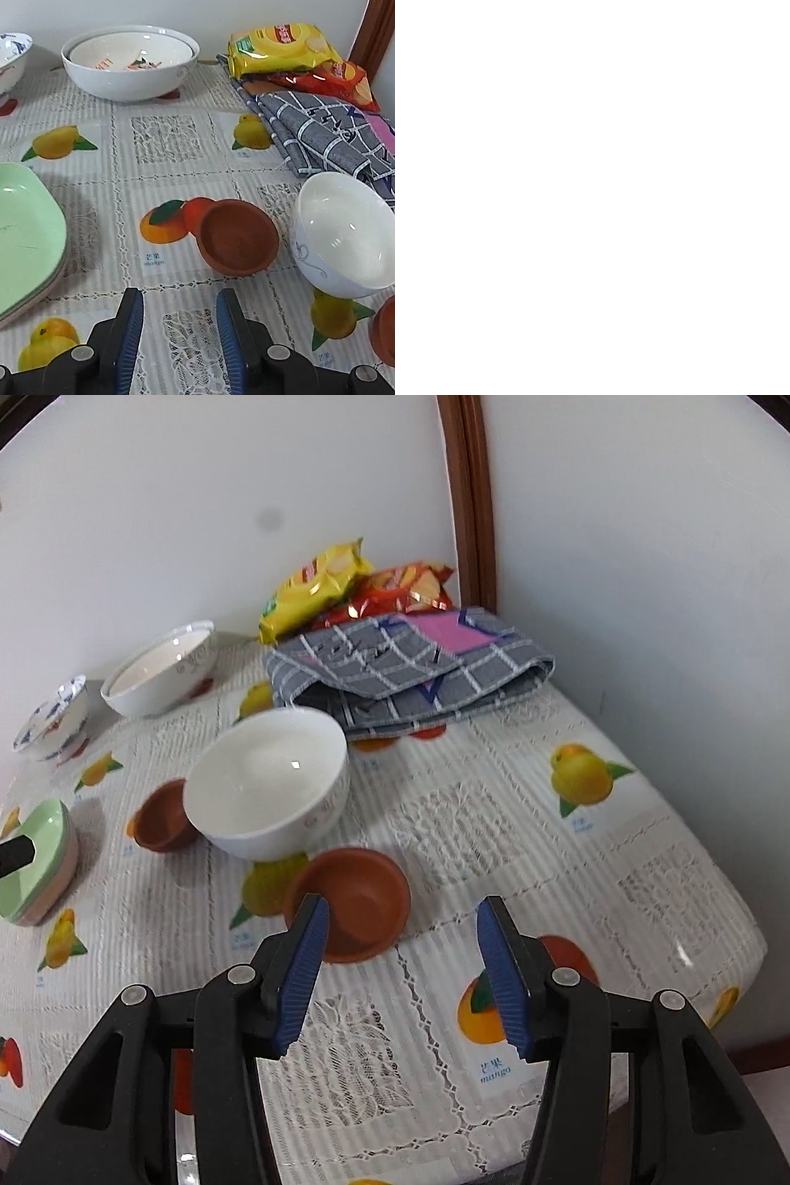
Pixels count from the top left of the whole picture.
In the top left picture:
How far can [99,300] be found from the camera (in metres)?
0.214

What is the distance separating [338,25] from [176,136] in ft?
1.643

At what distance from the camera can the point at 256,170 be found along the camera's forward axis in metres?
0.336

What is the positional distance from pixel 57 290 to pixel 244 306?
6.05 inches

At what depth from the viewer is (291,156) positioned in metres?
0.337

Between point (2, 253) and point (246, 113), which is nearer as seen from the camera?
point (2, 253)

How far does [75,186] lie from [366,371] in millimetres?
284

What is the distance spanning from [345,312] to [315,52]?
37.8 cm

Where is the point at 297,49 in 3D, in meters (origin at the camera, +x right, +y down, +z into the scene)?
(0.160, -0.239, 0.414)

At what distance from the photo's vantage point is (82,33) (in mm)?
430

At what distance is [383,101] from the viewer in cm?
57.2

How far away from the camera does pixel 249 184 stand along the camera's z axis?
1.052 feet

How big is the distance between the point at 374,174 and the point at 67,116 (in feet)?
1.313

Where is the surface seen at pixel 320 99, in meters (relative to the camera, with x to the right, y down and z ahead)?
(0.179, -0.144, 0.391)

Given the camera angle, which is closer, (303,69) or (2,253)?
(2,253)

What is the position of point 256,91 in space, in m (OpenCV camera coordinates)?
(0.095, -0.170, 0.445)

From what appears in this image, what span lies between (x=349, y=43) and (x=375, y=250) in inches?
21.97

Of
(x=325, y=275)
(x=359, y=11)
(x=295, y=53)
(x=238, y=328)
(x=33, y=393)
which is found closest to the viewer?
(x=33, y=393)

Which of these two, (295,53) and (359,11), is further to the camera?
(359,11)

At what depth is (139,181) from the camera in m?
0.299

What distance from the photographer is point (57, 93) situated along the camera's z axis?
0.388 m

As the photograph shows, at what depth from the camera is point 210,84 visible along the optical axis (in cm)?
45.6

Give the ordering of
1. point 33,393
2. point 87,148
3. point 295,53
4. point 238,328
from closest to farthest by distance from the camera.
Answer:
point 33,393 → point 238,328 → point 87,148 → point 295,53
